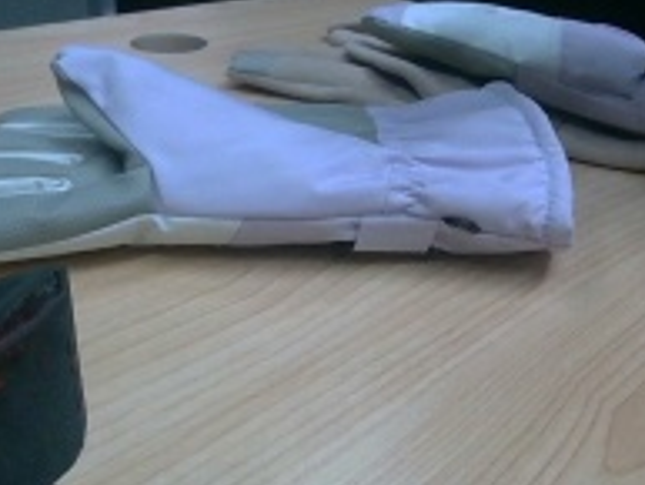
The spot at (272,372) lies at roughly 203 millimeters from the camera.
Judging by eye, the spot at (332,148) is 251 millimeters from the camera.
Along the camera's viewing axis, the spot at (242,245) is 262 millimeters out.
Checking the spot at (489,18) against the spot at (289,403), the farther from the camera turns out to be the spot at (489,18).
From where the picture was taken, the spot at (452,71) is about 389 millimeters away.
The distance separating the spot at (242,245) and the spot at (382,98) is roughly 163 millimeters.
The spot at (382,98) lies at roughly 391 millimeters from the camera.
